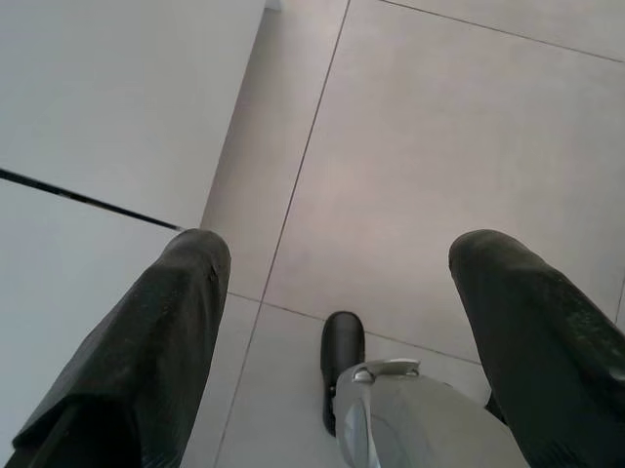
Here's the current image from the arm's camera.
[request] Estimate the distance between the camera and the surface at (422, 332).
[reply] About 64.1 centimetres.
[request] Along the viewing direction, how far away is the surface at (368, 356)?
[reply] About 64.1 centimetres.
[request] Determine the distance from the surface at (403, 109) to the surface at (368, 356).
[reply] About 41.4 centimetres.
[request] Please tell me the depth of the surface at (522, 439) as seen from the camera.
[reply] About 7.5 centimetres.
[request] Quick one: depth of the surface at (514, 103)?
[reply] About 66.7 centimetres.
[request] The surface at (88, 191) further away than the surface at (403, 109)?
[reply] No.
